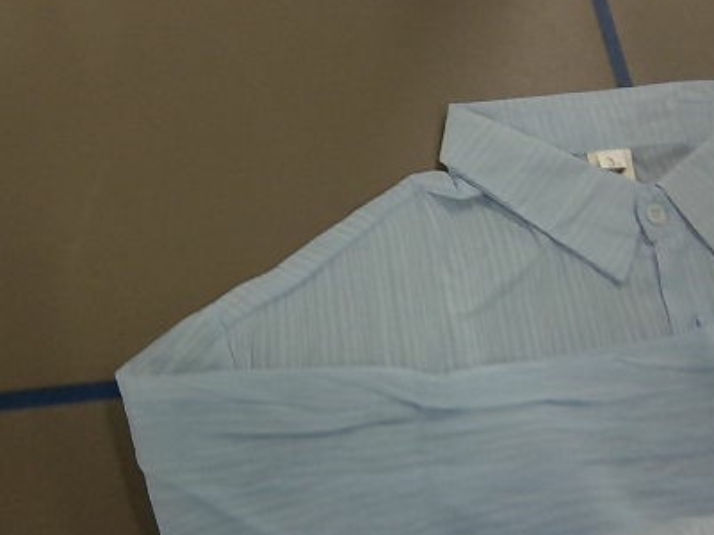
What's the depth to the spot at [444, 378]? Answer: 43.5 centimetres
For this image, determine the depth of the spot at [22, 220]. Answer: 45.7 centimetres
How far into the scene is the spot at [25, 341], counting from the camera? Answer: 43.3 centimetres
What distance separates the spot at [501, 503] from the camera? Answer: 41.5 centimetres
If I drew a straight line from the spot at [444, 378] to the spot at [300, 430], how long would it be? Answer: 8.0 centimetres
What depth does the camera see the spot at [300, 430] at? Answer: 42.2 centimetres
